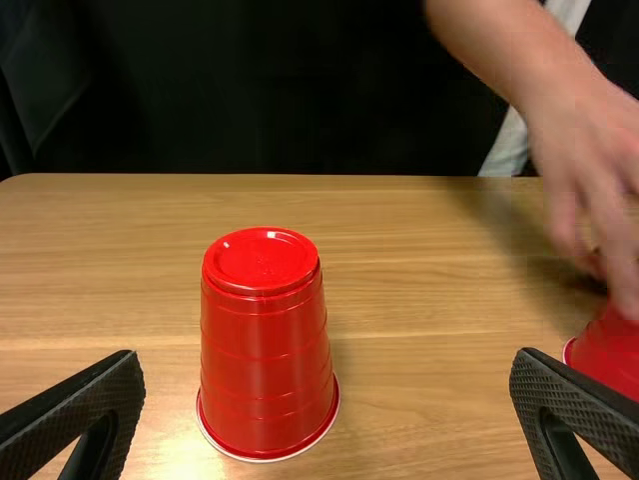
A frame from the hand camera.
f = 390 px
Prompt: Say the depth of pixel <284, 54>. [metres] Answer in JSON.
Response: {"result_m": 0.575}

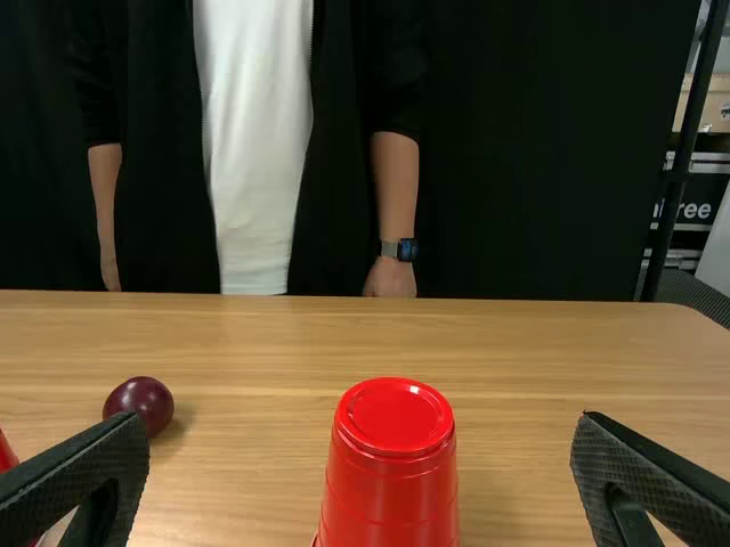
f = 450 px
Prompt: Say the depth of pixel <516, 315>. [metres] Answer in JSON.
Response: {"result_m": 0.602}

